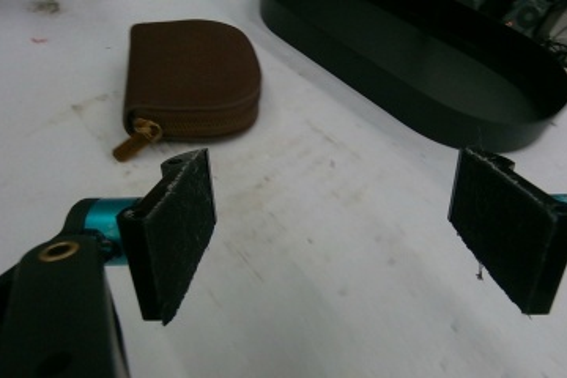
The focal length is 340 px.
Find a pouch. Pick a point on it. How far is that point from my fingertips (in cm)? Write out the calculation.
Where the fingertips would meet: pixel (332, 208), depth ≈ 11.2 cm
Pouch: pixel (188, 74), depth ≈ 21.4 cm
Forward = object depth - fingertip depth = 21.4 - 11.2 = 10.2 cm
Right of the fingertips ≈ -8.2 cm
Down from the fingertips ≈ -7.8 cm
Total distance = sqrt(forward^2 + right^2 + down^2) = sqrt(10.2^2 + (-8.2)^2 + (-7.8)^2) = 15.2 cm
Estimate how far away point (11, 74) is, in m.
0.239
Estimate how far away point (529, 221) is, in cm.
7.8
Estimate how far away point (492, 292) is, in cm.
17.8
